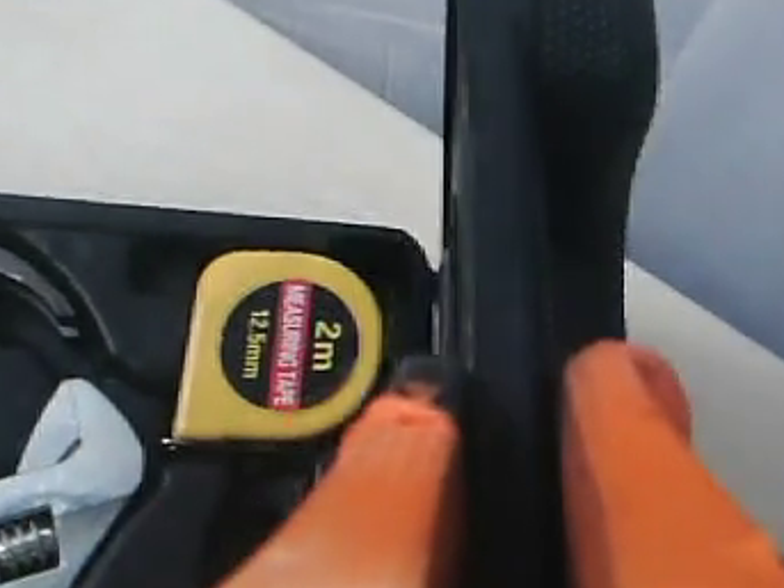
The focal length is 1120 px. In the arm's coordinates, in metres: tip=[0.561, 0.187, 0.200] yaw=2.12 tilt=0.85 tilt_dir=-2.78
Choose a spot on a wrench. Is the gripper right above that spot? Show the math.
Wrench: pixel (26, 511)
Spot straight below the gripper: (518, 444)
Gap right in the picture ≈ -0.082 m
Gap up in the picture ≈ 0.022 m, ignoring height (the point only appears below the landing spot because of the viewpoint)
Picture right, in the arm's axes = (cos(yaw), sin(yaw)) = (cos(2.12), sin(2.12)) = (-0.522, 0.853)
Picture up, in the arm's axes = (-sin(yaw), cos(yaw)) = (-0.853, -0.522)
Move = gap right * picture right + gap up * picture up = -0.082 * (-0.522, 0.853) + 0.022 * (-0.853, -0.522) = (0.024, -0.081) m
Target = tip + move = (0.561, 0.187) + (0.024, -0.081) = (0.585, 0.106) m
Distance to move = sqrt(0.024^2 + (-0.081)^2) = 0.084 m
Lined up (within 0.02 m)? 0.084 >= 0.02, so no
